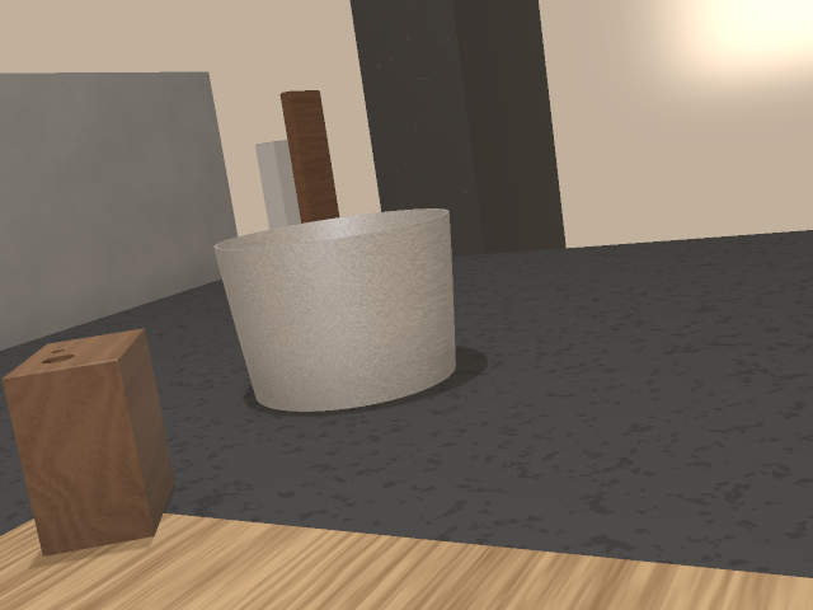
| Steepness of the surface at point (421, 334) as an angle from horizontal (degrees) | 85 |
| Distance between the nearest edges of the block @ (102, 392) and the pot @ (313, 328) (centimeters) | 9.2 |
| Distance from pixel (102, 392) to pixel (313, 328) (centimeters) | 15.3 |
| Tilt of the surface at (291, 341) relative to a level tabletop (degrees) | 85 |
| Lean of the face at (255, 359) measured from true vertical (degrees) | 6 |
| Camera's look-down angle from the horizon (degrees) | 10 |
